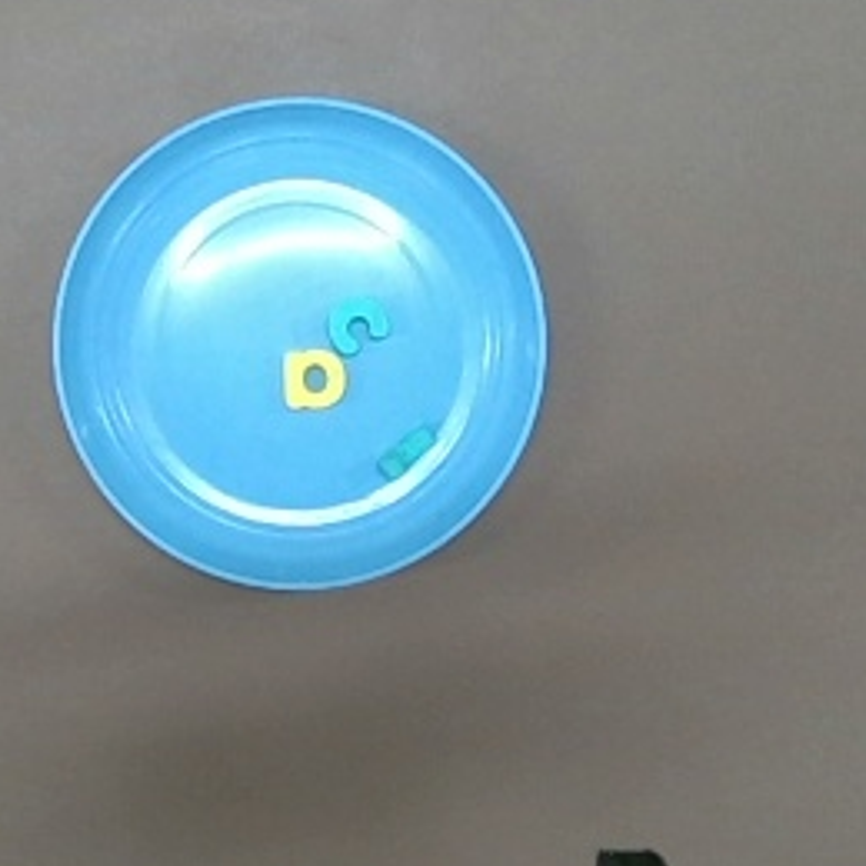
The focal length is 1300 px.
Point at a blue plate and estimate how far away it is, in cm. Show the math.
Location: (301, 324)
Edge pixels: (54, 344), (544, 344)
Size in the image = 544 - 54 = 490 px
Real size: about 19.8 cm
Distance = focal length * real size / size in the image = 1300 * 19.8 / 490 = 52.5 cm
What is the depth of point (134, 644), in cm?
55.0
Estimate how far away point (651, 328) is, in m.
0.544
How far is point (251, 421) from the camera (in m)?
0.538
